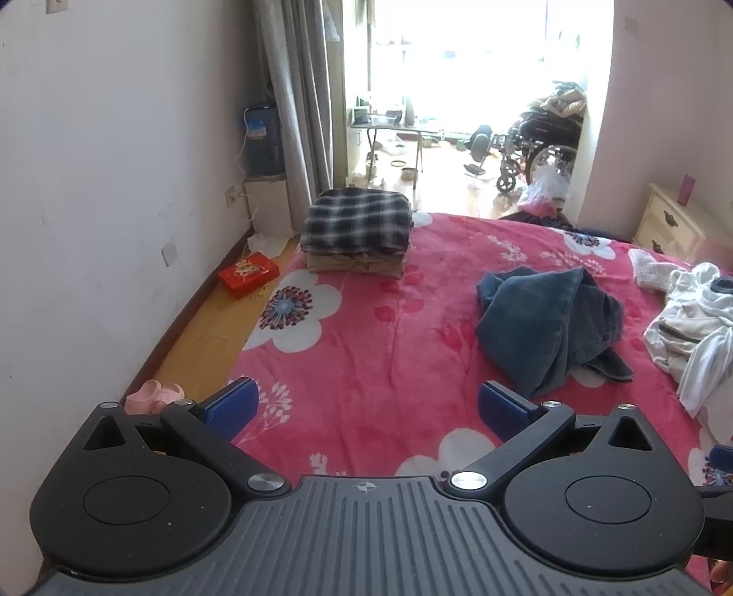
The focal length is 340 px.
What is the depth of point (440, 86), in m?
2.312
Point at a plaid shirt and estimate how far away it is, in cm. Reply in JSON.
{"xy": [358, 229], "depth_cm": 75.6}
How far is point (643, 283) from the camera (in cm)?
72.7
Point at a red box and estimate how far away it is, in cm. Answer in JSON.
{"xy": [247, 273], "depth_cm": 153.2}
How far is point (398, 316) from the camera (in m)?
0.682
